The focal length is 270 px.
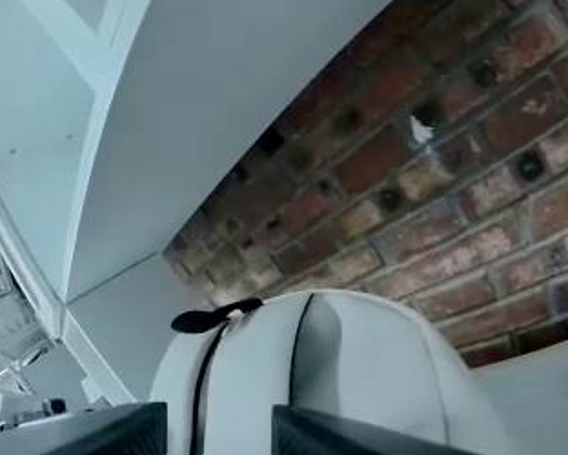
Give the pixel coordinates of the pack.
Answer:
(244,359)

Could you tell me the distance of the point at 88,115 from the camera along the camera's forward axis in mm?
472

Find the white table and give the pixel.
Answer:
(561, 406)

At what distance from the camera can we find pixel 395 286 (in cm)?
41.8

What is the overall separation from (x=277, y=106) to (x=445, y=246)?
0.28 m

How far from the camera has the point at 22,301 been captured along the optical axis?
2544 millimetres

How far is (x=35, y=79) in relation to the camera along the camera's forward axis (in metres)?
0.31

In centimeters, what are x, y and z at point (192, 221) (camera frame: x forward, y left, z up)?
(56.6, 19.3, 1.7)

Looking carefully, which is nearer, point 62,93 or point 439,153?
point 439,153

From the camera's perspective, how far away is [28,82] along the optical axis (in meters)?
0.30

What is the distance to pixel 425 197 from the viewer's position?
0.36 meters

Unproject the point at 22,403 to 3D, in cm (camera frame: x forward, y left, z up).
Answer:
(17.0, 27.0, -18.0)

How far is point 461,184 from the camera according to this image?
0.33 m

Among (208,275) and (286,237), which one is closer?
(286,237)

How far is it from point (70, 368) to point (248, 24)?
2.81 m

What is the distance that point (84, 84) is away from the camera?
0.41 meters

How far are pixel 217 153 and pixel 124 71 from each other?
200 mm

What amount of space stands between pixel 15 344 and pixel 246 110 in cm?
360.5
